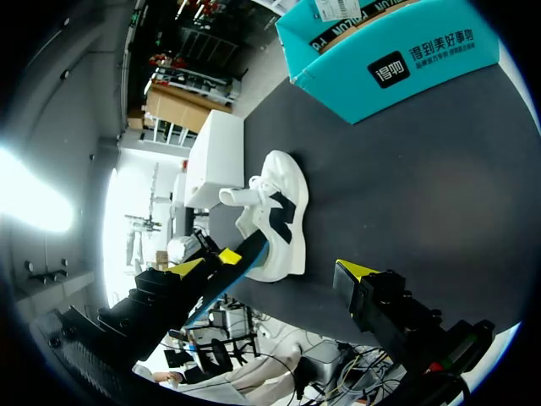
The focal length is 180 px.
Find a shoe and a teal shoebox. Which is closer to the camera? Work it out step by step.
Shoe: pixel (275, 202), depth ≈ 34.5 cm
Teal shoebox: pixel (347, 78), depth ≈ 18.8 cm
Comparison: 18.8 < 34.5
Closer: teal shoebox
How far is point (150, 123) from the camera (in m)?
3.58
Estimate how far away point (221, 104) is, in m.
3.15
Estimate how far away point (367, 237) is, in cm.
25.6
